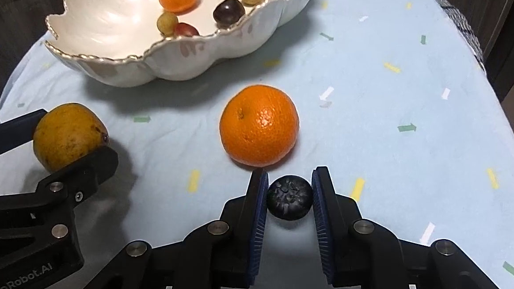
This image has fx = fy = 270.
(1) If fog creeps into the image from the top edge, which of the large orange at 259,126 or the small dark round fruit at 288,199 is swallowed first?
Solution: The large orange
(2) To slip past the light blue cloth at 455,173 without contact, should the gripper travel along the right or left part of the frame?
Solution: Left
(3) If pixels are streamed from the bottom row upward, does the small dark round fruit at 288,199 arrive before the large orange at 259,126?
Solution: Yes
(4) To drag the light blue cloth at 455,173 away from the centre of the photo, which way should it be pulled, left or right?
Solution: Right
